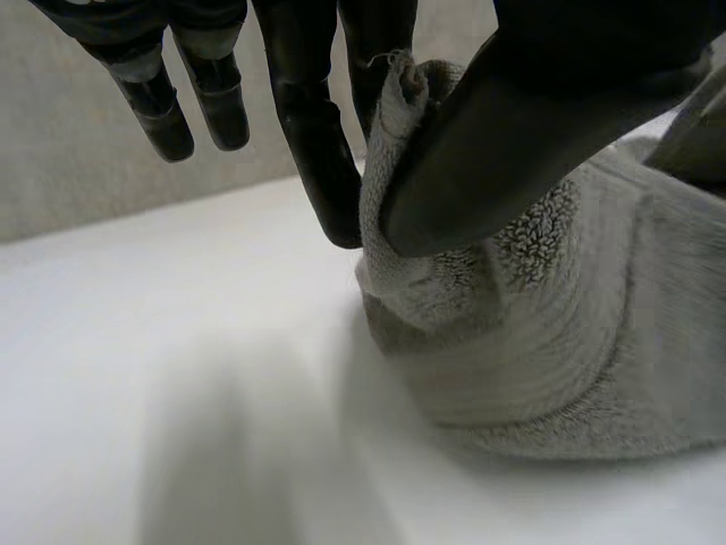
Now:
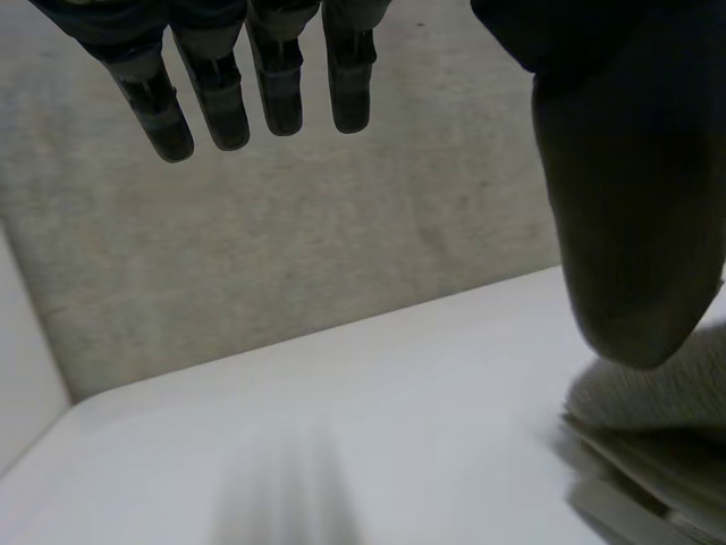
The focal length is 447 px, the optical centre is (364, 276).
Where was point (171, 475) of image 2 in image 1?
[70, 316]
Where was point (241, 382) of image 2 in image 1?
[136, 238]
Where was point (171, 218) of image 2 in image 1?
[38, 55]
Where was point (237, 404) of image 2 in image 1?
[134, 257]
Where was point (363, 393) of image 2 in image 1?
[261, 246]
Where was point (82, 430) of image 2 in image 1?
out of view
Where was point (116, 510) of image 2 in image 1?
[13, 345]
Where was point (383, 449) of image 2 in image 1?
[279, 287]
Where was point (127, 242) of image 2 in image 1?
out of view
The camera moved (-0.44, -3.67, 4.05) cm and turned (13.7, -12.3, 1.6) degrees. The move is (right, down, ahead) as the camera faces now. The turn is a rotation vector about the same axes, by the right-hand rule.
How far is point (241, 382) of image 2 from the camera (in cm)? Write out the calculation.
Match in image 1: (136, 238)
Lens distortion: small
With the camera's turn undone = (136, 238) rotated by (-13.7, 12.3, -1.6) degrees = (246, 349)
Parallax in y = 349 - 382 = -33 px
Pixels from centre = 349 - 276 = 73 px
Depth = (focal length · move down - pixels from centre · move ahead) / parallax = (447 · (-3.67) - 73 · 4.05) / (-33) = (-1640.49 - 295.65) / (-33) = -1936.14 / (-33) = 58.7 cm
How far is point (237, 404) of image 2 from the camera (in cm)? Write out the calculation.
Match in image 1: (134, 257)
Lens distortion: small
With the camera's turn undone = (134, 257) rotated by (-13.7, 12.3, -1.6) degrees = (243, 367)
Parallax in y = 367 - 404 = -37 px
Pixels from centre = 367 - 276 = 91 px
Depth = (focal length · move down - pixels from centre · move ahead) / parallax = (447 · (-3.67) - 91 · 4.05) / (-37) = (-1640.49 - 368.55) / (-37) = -2009.04 / (-37) = 54.3 cm
